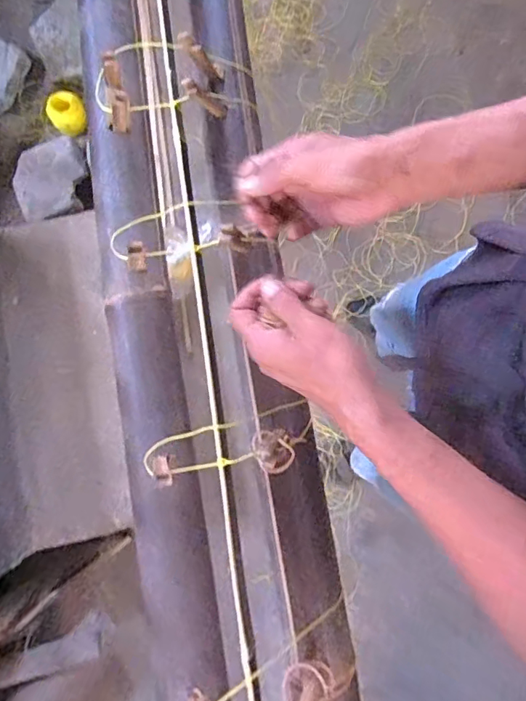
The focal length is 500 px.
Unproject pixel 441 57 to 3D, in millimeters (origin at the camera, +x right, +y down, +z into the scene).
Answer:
(559, -924, 1415)

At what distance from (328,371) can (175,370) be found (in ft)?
0.580

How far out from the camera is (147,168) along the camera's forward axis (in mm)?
472

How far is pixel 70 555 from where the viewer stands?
1.274m

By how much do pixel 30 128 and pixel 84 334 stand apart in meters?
0.686

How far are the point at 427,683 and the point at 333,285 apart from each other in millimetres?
1015

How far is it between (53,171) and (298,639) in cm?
127.1

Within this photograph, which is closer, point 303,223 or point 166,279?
point 303,223

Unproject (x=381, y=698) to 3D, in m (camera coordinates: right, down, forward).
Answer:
(0.284, 0.803, 1.293)

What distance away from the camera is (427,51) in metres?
1.407

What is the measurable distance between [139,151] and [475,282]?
34.3cm

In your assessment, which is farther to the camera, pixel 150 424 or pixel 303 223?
pixel 150 424

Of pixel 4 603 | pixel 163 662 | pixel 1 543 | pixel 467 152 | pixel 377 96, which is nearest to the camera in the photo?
pixel 467 152

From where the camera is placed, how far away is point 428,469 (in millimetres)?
329

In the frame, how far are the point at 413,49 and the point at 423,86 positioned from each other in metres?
0.114

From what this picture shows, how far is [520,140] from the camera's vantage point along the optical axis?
310 mm

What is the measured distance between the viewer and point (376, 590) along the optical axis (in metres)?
1.358

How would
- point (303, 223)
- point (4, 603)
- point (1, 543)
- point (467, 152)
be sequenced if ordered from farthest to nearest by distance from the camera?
point (4, 603) > point (1, 543) > point (303, 223) > point (467, 152)

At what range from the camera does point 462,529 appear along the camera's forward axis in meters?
0.321

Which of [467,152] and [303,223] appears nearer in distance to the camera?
[467,152]

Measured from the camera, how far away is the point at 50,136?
1.316 metres

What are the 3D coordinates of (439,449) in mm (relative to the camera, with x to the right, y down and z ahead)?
(122, 64, 348)

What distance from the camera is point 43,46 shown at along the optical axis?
4.383 ft
